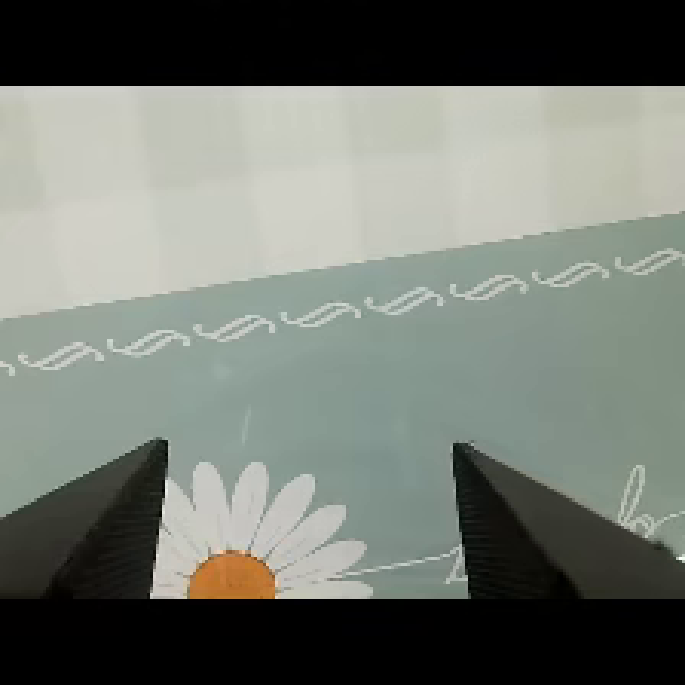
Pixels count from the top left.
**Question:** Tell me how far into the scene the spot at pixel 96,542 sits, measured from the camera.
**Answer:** 8.8 cm

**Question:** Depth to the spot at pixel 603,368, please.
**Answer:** 31.1 cm

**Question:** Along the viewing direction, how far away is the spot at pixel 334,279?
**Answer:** 29.4 cm

